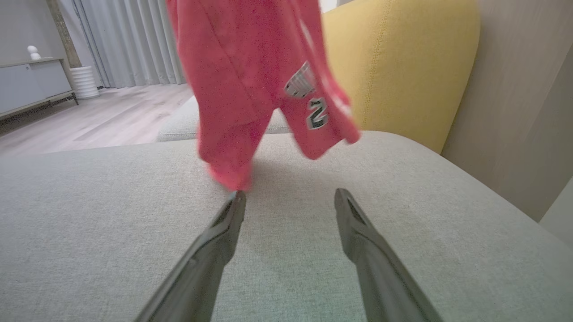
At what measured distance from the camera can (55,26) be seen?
235.0cm

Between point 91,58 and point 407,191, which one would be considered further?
point 91,58

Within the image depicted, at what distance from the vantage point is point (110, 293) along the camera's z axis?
0.176 m

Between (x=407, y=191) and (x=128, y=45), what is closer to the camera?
(x=407, y=191)

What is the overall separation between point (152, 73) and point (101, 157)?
376.2 cm

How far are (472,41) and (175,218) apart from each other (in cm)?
75.7

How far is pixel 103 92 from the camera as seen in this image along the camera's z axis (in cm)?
298.1

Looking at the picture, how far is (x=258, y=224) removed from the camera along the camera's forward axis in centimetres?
23.5

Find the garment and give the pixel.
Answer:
(251, 67)

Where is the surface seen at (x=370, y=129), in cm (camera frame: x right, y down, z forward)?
(24.2, -14.4, 63.6)

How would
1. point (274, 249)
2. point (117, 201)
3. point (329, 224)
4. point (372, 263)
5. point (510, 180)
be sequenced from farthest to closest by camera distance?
point (510, 180) → point (117, 201) → point (329, 224) → point (274, 249) → point (372, 263)

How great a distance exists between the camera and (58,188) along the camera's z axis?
28.9cm

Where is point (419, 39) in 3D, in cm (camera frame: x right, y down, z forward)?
(31.7, -33.3, 51.4)

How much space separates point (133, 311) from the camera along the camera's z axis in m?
0.165

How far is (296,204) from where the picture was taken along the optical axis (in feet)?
0.862

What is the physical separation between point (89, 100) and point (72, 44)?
69.5 centimetres

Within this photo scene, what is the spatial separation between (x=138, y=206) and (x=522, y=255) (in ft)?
1.365

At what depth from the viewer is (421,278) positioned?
0.618ft
